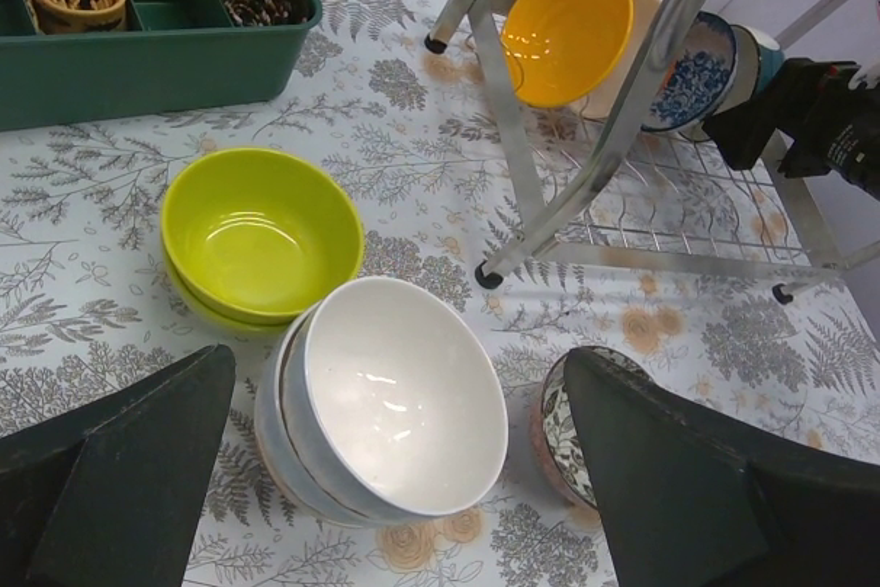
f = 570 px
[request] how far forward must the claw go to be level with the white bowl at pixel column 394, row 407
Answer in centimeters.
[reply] Around 7.0 cm forward.
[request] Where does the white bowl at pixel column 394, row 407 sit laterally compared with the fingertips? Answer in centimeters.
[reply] Maybe 0.4 cm left.
